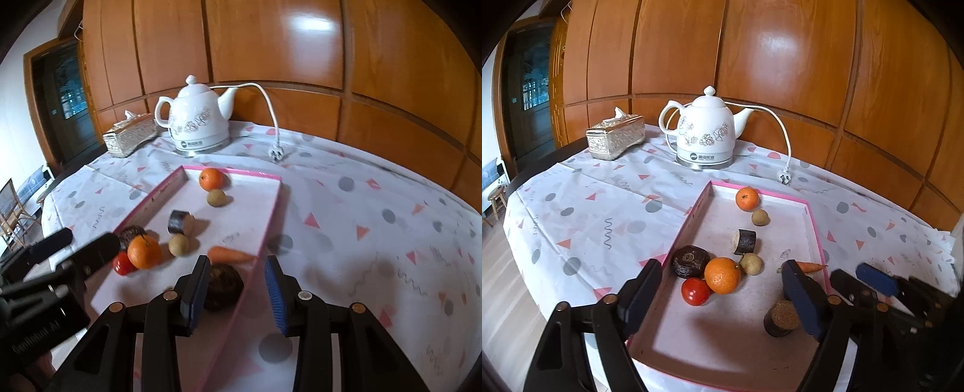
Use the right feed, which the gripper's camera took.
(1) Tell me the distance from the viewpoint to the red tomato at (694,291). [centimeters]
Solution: The red tomato at (694,291) appears at a camera distance of 17.1 cm.
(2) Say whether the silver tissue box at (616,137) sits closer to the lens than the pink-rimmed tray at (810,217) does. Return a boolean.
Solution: false
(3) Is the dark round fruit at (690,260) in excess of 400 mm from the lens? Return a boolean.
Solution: false
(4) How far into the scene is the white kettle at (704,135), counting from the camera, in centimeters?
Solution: The white kettle at (704,135) has a depth from the camera of 38.5 cm.
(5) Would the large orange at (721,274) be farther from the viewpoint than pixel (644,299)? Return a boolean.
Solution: true
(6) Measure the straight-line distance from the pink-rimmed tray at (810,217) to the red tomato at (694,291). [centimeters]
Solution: Straight-line distance, the pink-rimmed tray at (810,217) to the red tomato at (694,291): 21.9 cm.
